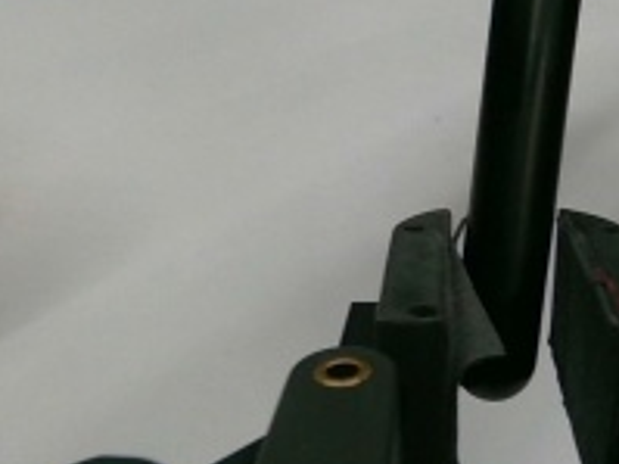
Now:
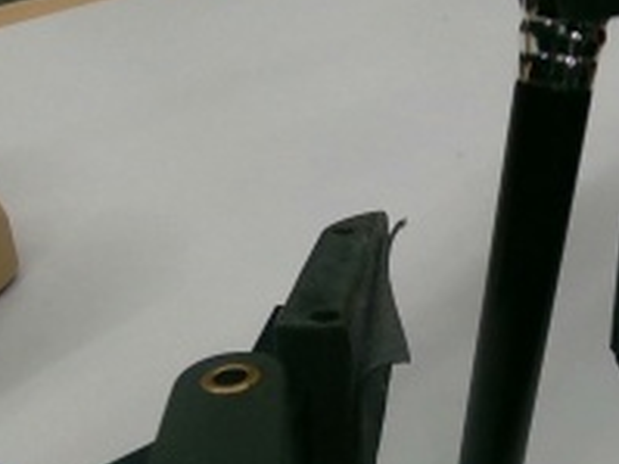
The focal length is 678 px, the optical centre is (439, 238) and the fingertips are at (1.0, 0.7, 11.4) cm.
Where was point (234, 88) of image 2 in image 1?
[201, 53]
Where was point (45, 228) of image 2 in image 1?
out of view
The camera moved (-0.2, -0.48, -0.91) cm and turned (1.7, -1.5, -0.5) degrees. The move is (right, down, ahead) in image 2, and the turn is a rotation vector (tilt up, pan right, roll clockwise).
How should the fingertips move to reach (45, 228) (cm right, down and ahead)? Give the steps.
In image 1: out of view, so can't triangulate
Depth ~ 23.4 cm
Right of the camera = (x - centre x) * depth / focal length = (45 - 439) * 23.4 / 678 = -13.6 cm
Down from the camera = (y - centre y) * depth / focal length = (228 - 238) * 23.4 / 678 = -0.3 cm
Offset = (right, down, depth) - fingertips = (-13.6, -0.3, 23.4) - (1.0, 0.7, 11.4) = (-14.6, -1.0, 12.0) cm
Is that point where the fingertips would close? no
